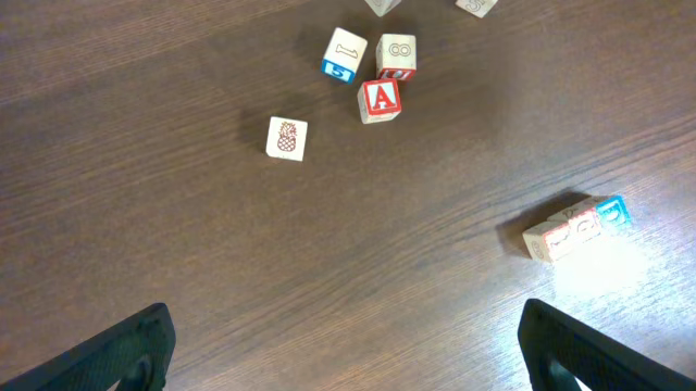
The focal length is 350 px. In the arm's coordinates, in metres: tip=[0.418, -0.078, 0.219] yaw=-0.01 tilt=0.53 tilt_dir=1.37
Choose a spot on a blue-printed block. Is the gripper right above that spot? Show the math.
Blue-printed block: pixel (339, 72)
Where the gripper would land: (319, 249)
Gap right in the picture: about 0.014 m
Gap up in the picture: about 0.157 m
Picture right, in the arm's axes = (cos(yaw), sin(yaw)) = (cos(-0.01), sin(-0.01)) = (1.000, -0.010)
Picture up, in the arm's axes = (-sin(yaw), cos(yaw)) = (0.010, 1.000)
Move = gap right * picture right + gap up * picture up = 0.014 * (1.000, -0.010) + 0.157 * (0.010, 1.000) = (0.016, 0.157) m
New position = tip + move = (0.418, -0.078) + (0.016, 0.157) = (0.434, 0.079) m
Length of the move = sqrt(0.016^2 + 0.157^2) = 0.158 m
Lined up (within 0.02 m)? 0.158 >= 0.02, so no
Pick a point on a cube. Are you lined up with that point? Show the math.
Cube: pixel (346, 48)
Where the gripper would land: (319, 249)
Gap right in the picture: about 0.018 m
Gap up in the picture: about 0.173 m
Picture right, in the arm's axes = (cos(yaw), sin(yaw)) = (cos(-0.01), sin(-0.01)) = (1.000, -0.010)
Picture up, in the arm's axes = (-sin(yaw), cos(yaw)) = (0.010, 1.000)
Move = gap right * picture right + gap up * picture up = 0.018 * (1.000, -0.010) + 0.173 * (0.010, 1.000) = (0.020, 0.173) m
New position = tip + move = (0.418, -0.078) + (0.020, 0.173) = (0.438, 0.095) m
Length of the move = sqrt(0.020^2 + 0.173^2) = 0.174 m
Lined up (within 0.02 m)? 0.174 >= 0.02, so no
